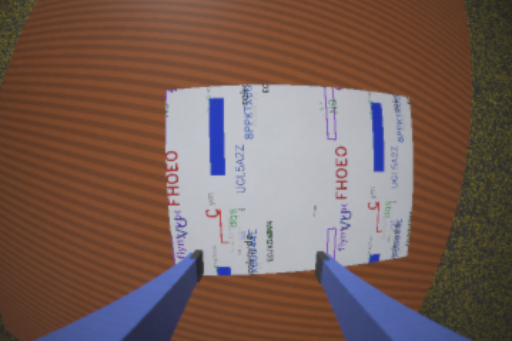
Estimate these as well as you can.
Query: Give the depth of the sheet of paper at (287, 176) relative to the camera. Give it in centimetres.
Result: 25.7
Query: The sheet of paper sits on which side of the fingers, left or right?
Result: right
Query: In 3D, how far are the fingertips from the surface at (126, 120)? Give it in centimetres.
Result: 21.6
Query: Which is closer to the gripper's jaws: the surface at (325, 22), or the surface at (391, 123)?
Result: surface at (391, 123)
